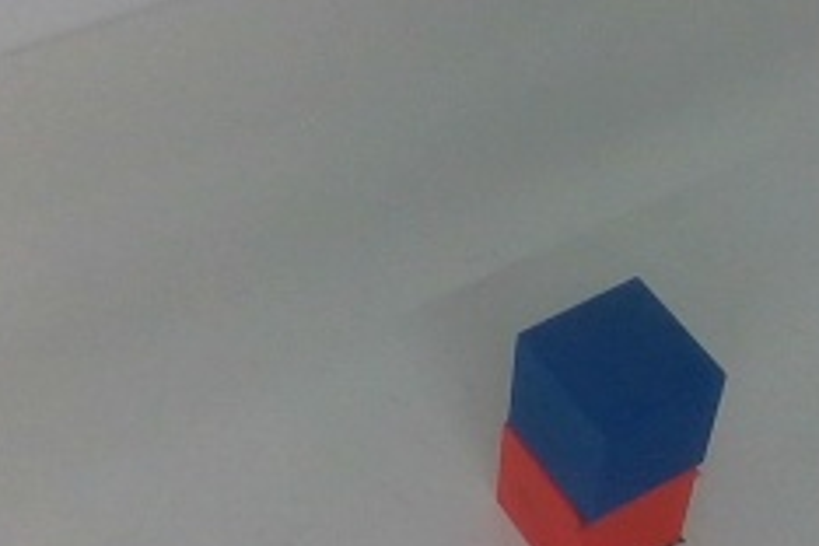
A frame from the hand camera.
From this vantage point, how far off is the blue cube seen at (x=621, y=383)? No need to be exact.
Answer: I'd say 50 centimeters.
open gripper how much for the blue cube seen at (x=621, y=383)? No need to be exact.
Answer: Something like 7 centimeters.
